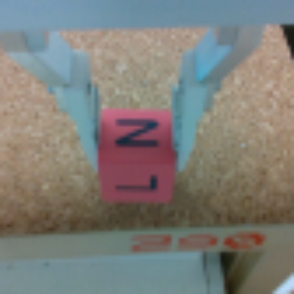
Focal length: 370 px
Depth to the pink block, please. Use cm. Answer in a sentence. Answer: The pink block is at a depth of 18.1 centimeters.
How wide is the pink block, so I know how far to open the claw? Use cm. Answer in a sentence. Answer: The breadth of the pink block is about 3.6 centimeters.
